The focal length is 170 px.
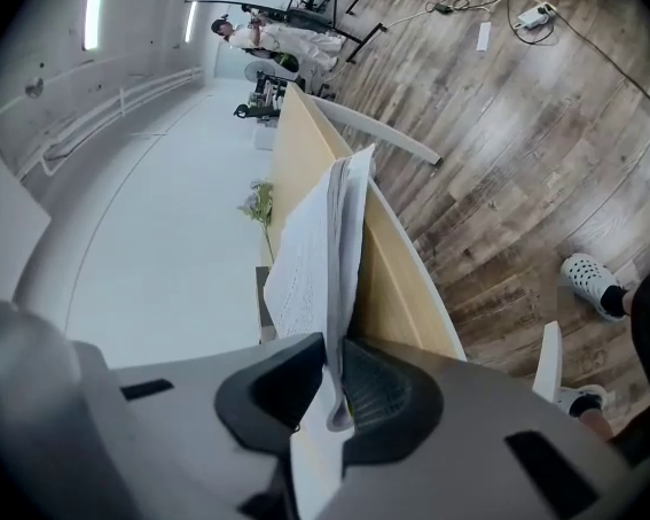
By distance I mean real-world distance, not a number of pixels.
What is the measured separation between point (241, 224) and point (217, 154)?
1161 millimetres

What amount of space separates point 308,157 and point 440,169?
85.3 cm

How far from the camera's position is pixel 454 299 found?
0.69 m

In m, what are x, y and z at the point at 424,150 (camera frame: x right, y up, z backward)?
(0.454, 0.500, -0.637)

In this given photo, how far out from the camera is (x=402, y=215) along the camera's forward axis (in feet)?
3.16

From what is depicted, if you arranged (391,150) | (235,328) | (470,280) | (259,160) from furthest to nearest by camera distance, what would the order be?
(259,160), (391,150), (235,328), (470,280)

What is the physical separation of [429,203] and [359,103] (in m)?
1.24

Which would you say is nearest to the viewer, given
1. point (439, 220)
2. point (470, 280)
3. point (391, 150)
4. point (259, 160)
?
point (470, 280)

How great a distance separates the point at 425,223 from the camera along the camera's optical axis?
2.700 feet

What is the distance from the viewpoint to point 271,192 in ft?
1.79

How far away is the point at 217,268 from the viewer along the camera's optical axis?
1.03 m

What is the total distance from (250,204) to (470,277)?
0.93m

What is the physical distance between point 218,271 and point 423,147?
1.34 m

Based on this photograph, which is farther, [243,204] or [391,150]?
[391,150]

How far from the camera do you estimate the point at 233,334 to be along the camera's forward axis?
0.88 meters

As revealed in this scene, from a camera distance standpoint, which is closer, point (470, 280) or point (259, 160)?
point (470, 280)

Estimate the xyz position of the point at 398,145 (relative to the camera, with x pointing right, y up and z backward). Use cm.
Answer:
(30.2, 47.8, -60.0)

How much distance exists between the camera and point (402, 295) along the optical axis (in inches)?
3.96

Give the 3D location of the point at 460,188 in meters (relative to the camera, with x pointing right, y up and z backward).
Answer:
(0.617, 0.322, -0.624)

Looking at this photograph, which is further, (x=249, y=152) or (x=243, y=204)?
(x=249, y=152)

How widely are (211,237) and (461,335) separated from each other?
63.59 inches

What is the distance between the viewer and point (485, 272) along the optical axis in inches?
21.84

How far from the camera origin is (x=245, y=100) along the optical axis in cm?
277.6
